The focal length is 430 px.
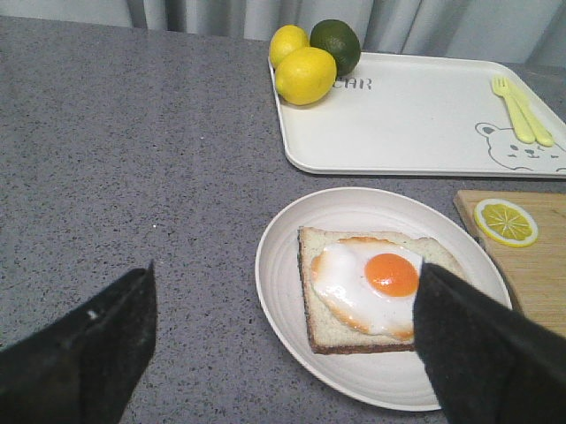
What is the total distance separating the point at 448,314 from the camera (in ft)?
0.302

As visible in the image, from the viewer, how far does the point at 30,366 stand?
0.213 feet

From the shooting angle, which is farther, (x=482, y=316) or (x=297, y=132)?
(x=297, y=132)

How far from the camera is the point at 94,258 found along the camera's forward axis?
0.344 m

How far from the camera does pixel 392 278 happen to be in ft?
1.090

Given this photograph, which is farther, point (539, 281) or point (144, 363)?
point (539, 281)

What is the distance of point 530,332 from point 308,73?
45.7 centimetres

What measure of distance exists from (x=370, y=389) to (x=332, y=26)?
0.447m

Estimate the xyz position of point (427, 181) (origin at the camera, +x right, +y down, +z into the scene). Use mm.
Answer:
(154, -12, 467)

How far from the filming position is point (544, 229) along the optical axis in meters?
0.413

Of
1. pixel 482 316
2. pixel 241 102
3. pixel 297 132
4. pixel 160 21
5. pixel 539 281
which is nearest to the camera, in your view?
pixel 482 316

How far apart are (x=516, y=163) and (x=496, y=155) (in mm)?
23

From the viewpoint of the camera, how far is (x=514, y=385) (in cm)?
7.4

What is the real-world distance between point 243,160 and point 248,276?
14.5 centimetres

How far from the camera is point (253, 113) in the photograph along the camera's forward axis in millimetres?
517

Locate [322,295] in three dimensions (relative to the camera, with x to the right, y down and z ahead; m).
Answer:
(0.028, 0.076, 0.321)

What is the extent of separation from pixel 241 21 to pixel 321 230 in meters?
0.436

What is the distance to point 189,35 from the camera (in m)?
0.644

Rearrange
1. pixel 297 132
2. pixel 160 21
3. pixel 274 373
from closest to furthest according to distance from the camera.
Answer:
pixel 274 373 → pixel 297 132 → pixel 160 21

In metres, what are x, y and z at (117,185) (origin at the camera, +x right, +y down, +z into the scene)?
(-0.155, -0.006, 0.404)

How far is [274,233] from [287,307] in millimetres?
62

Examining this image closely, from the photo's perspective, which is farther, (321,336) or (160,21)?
(160,21)

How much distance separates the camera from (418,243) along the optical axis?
14.69 inches
